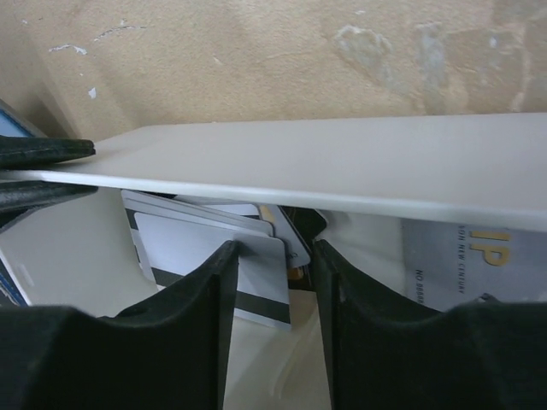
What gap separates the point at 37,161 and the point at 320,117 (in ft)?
0.329

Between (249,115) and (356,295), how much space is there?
0.322 ft

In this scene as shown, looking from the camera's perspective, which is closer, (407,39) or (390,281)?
(407,39)

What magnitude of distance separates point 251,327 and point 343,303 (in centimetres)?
9.6

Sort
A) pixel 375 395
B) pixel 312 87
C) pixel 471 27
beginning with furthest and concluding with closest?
pixel 312 87, pixel 471 27, pixel 375 395

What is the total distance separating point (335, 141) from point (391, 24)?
0.146ft

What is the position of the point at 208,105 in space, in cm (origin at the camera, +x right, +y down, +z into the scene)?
(-3.3, -4.9, 15.8)

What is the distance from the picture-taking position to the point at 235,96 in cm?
15.0

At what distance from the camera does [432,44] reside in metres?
0.111

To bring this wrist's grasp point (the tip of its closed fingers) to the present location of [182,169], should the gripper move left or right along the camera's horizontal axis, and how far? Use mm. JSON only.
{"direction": "left", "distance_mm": 28}

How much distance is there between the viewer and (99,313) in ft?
0.571

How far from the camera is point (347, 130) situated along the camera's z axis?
4.80 inches

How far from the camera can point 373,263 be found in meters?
0.154

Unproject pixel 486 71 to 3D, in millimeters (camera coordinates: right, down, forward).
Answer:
(67, -45, 108)

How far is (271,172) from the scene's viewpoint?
94 millimetres

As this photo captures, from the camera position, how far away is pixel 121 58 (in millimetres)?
168

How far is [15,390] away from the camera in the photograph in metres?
0.030

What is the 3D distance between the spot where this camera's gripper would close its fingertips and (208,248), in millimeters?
33

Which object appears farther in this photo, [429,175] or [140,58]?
[140,58]

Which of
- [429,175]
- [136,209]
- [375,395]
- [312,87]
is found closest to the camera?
[375,395]

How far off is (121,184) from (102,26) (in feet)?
0.375

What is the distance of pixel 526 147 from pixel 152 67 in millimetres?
157

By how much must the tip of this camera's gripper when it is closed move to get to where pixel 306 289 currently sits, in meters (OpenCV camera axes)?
(0.014, 0.023, 0.013)

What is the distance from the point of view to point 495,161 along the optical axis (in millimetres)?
83

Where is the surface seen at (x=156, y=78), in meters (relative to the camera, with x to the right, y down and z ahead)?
(-0.060, -0.065, 0.164)

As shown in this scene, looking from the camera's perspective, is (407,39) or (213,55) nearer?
(407,39)

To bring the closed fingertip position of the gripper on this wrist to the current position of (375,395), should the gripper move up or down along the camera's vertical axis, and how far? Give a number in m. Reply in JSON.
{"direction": "down", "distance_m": 0.018}
